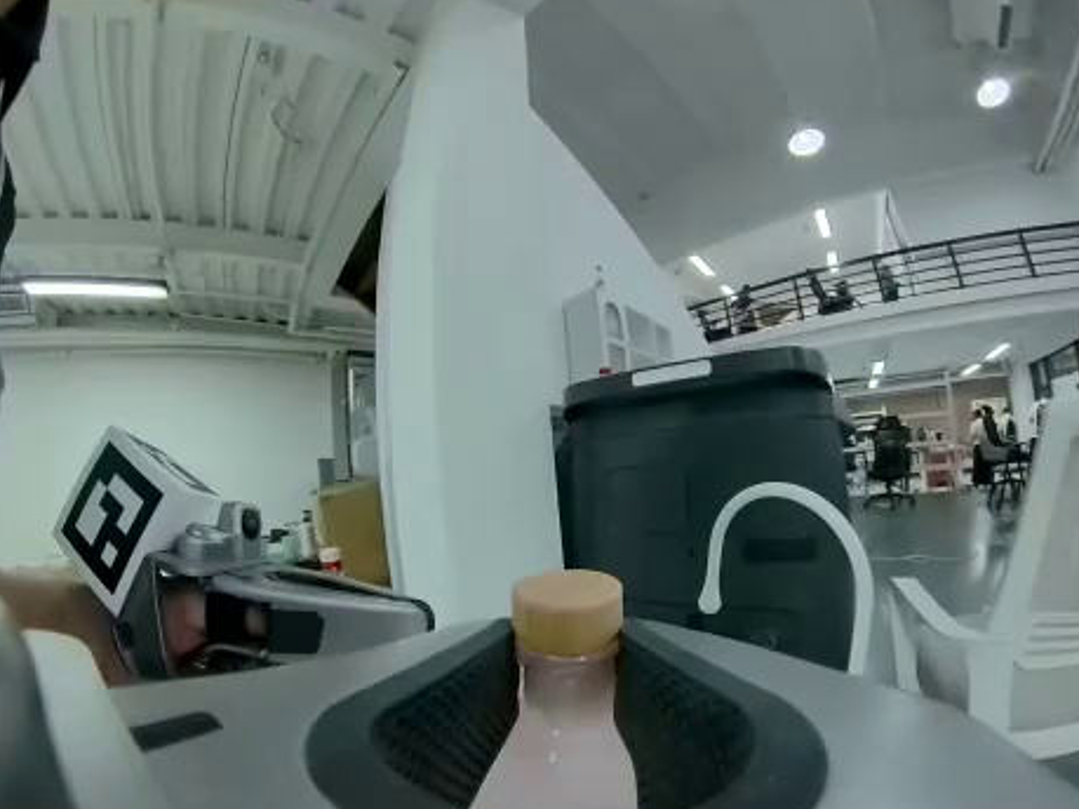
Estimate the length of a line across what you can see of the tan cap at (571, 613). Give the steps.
True size ≈ 3.2 cm
Endpoints: (513, 613), (621, 613)
Apparent size = 621 - 513 = 108 px
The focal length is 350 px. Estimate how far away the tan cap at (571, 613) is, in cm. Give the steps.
Distance from the camera = focal length · true size / apparent size = 350 · 3.2 / 108 = 10.4 cm
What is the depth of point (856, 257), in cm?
419.6
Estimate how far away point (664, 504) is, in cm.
61.4
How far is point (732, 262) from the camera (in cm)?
534.9
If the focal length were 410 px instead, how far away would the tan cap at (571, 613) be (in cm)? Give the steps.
Distance from the camera = focal length · true size / apparent size = 410 · 3.2 / 108 = 12.1 cm
